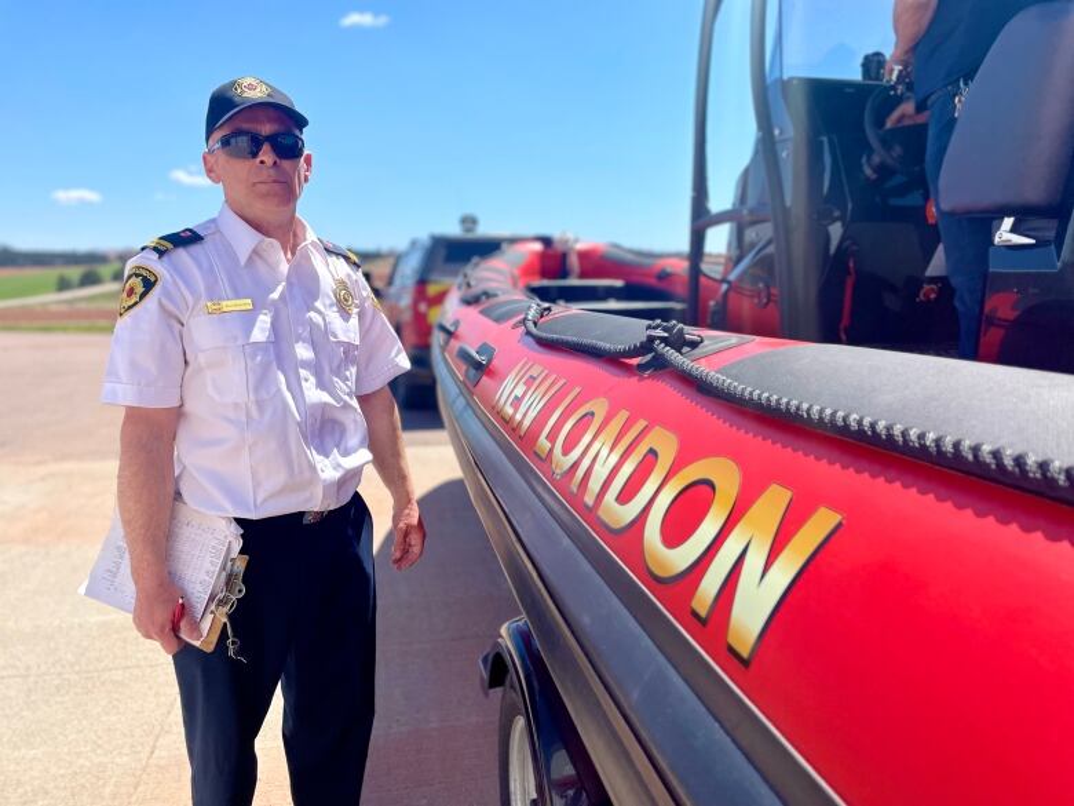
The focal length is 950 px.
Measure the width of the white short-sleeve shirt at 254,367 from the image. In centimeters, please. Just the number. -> 51.1
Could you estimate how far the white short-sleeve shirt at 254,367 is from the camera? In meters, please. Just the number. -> 1.542
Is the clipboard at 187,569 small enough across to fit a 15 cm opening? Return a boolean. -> false
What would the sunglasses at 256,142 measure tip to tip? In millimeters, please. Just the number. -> 157
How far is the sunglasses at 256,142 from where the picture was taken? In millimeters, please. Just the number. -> 1596
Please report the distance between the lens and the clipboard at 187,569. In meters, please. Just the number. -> 1.561
